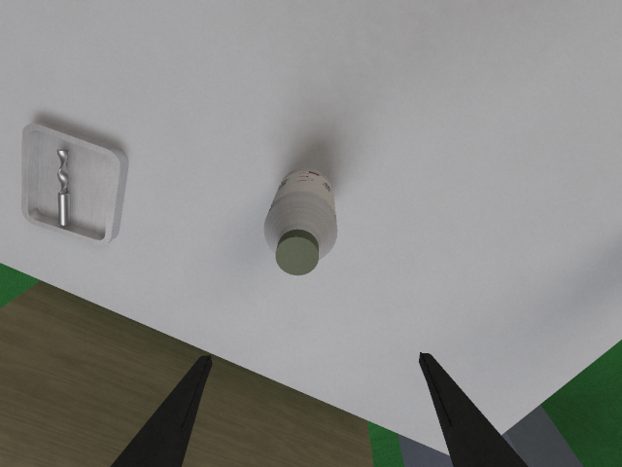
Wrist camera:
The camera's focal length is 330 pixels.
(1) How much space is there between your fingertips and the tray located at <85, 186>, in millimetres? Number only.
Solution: 345
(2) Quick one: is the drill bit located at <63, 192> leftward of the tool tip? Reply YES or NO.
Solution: YES
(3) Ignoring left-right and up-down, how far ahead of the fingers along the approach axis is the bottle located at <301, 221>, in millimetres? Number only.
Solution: 123
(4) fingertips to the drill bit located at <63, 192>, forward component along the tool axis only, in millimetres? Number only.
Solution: 236
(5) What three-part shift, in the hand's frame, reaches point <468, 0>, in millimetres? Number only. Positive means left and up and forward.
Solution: [-132, +168, +234]
